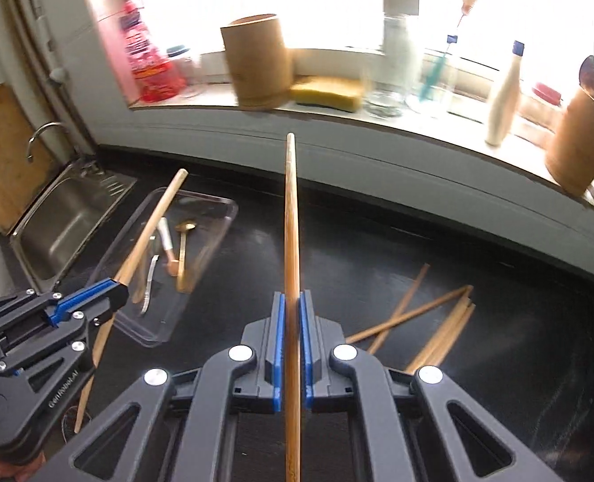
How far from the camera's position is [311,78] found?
361 mm

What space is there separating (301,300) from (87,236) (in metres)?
0.605

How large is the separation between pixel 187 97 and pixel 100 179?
0.392 m

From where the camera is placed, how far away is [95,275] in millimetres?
381

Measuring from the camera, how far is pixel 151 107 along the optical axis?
0.467 meters

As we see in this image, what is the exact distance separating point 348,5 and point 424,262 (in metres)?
0.414

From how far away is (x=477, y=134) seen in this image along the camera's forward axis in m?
0.299

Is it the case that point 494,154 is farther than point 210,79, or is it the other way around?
point 210,79

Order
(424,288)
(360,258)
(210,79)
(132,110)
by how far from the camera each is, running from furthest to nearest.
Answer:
1. (132,110)
2. (210,79)
3. (360,258)
4. (424,288)

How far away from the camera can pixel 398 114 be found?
326 millimetres

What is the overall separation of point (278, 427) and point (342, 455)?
3.41 inches

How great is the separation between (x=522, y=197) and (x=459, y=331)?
21.1cm

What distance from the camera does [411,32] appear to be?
24.9cm

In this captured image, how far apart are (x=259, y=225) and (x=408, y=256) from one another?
254 mm

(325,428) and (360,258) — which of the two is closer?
(325,428)

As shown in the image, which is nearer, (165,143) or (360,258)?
(360,258)

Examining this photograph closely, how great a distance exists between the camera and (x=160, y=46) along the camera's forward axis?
0.376 m

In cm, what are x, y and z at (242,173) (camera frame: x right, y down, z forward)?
(-10.3, -12.8, 49.9)

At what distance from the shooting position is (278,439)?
10.63 inches

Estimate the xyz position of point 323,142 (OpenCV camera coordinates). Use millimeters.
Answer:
(40, -146, 385)

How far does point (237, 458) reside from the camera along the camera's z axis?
0.836ft

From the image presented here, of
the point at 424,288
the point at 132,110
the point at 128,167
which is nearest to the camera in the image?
the point at 424,288

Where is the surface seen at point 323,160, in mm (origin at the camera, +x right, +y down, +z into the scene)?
(42, -125, 413)
